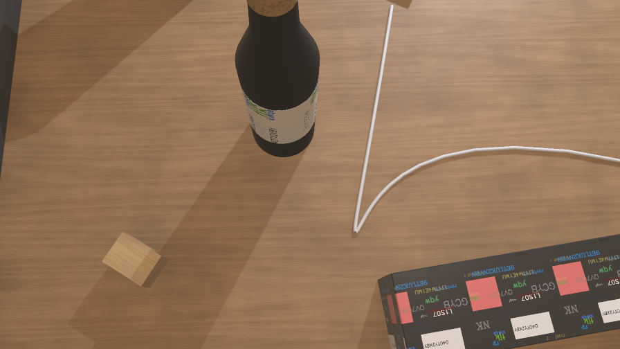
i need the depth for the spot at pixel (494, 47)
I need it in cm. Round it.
The camera is separated from the spot at pixel (494, 47) by 52 centimeters.
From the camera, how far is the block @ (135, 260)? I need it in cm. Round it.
The scene depth at the block @ (135, 260) is 43 centimeters.
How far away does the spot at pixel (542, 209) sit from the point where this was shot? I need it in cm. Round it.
The spot at pixel (542, 209) is at a depth of 48 centimeters.
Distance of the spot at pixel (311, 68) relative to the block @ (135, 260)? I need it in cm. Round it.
The 3D distance between the block @ (135, 260) and the spot at pixel (311, 68) comes to 22 centimeters.
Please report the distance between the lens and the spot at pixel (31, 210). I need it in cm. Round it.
The camera's distance to the spot at pixel (31, 210) comes out to 47 centimeters.
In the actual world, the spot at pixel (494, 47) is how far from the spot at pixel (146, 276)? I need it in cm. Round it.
The segment joining the spot at pixel (494, 47) and the spot at pixel (146, 276) has a length of 40 centimeters.
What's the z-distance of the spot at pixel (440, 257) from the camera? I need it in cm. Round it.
As far as I can tell, the spot at pixel (440, 257) is 47 centimeters from the camera.
